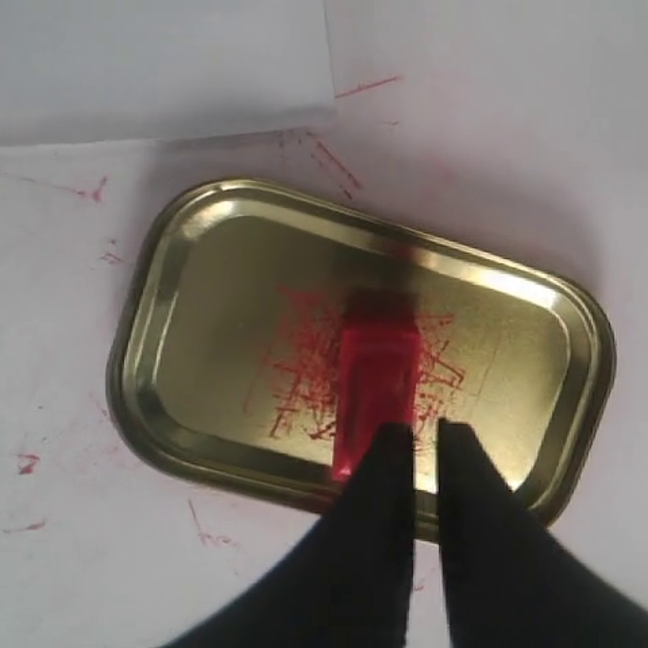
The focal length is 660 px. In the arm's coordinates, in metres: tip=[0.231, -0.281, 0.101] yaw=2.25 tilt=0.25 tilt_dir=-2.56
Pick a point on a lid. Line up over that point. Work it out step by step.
Lid: pixel (138, 339)
Going straight down, the gripper lands at: (416, 395)
Gap right in the picture ≈ -0.074 m
Gap up in the picture ≈ 0.013 m
Picture right, in the arm's axes = (cos(yaw), sin(yaw)) = (cos(2.25), sin(2.25)) = (-0.628, 0.778)
Picture up, in the arm's axes = (-sin(yaw), cos(yaw)) = (-0.778, -0.628)
Move = gap right × picture right + gap up × picture up = -0.074 × (-0.628, 0.778) + 0.013 × (-0.778, -0.628) = (0.036, -0.066) m
Target = tip + move = (0.231, -0.281) + (0.036, -0.066) = (0.267, -0.347) m
Length of the move = √(0.036² + (-0.066)²) = 0.075 m
Lined up before the move (within 0.02 m)? 0.075 ≥ 0.02, so no
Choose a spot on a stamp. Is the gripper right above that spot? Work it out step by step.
Stamp: pixel (378, 357)
Going straight down, the gripper lands at: (416, 395)
Gap right in the picture ≈ -0.010 m
Gap up in the picture ≈ 0.010 m
Picture right, in the arm's axes = (cos(yaw), sin(yaw)) = (cos(2.25), sin(2.25)) = (-0.628, 0.778)
Picture up, in the arm's axes = (-sin(yaw), cos(yaw)) = (-0.778, -0.628)
Move = gap right × picture right + gap up × picture up = -0.010 × (-0.628, 0.778) + 0.010 × (-0.778, -0.628) = (-0.002, -0.014) m
Target = tip + move = (0.231, -0.281) + (-0.002, -0.014) = (0.229, -0.295) m
Length of the move = √((-0.002)² + (-0.014)²) = 0.014 m
Lined up (within 0.02 m)? 0.014 < 0.02, so yes
